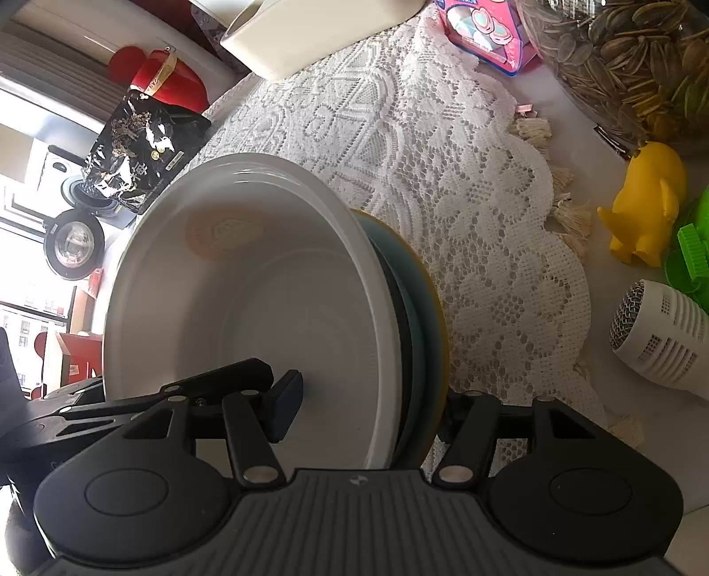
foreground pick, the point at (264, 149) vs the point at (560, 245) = The point at (560, 245)
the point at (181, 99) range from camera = 1.121 m
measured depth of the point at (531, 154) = 0.164 m
